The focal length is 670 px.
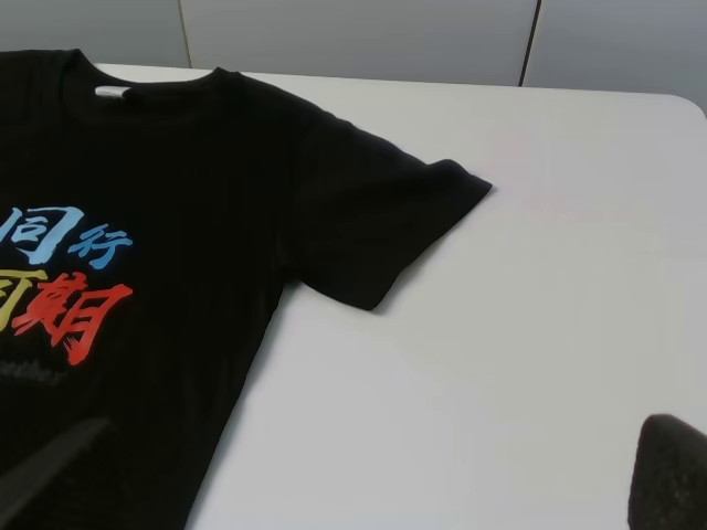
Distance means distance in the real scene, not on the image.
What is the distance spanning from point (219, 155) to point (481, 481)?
0.326 m

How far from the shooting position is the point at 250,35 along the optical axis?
27.15 inches

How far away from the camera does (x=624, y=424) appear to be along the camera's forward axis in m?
0.416

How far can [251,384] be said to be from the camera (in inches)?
16.67

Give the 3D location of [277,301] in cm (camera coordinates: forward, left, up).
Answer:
(46.6, 5.4, -2.5)

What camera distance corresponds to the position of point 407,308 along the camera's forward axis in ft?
1.527

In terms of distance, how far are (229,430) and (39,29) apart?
525 mm

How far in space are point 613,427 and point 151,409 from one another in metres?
0.281

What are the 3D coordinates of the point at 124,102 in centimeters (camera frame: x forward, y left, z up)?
(57.8, 19.7, 14.0)

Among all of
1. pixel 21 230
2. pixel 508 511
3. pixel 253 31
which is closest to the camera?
pixel 508 511

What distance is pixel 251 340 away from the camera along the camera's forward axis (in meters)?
0.445

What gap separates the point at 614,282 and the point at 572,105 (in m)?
0.205

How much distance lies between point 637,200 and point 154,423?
0.402 metres

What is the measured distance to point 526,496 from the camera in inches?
15.10

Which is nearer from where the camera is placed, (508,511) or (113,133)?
(508,511)

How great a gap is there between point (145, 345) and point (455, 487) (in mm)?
213

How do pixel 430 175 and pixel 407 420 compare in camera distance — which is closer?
pixel 407 420

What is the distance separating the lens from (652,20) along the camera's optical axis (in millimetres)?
643

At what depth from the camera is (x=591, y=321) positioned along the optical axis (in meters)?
0.466

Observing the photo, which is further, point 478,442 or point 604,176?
point 604,176

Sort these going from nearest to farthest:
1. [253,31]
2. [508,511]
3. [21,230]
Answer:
1. [508,511]
2. [21,230]
3. [253,31]

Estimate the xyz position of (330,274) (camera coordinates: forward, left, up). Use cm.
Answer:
(48.1, 1.8, -0.6)

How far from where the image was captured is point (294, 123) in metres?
0.578
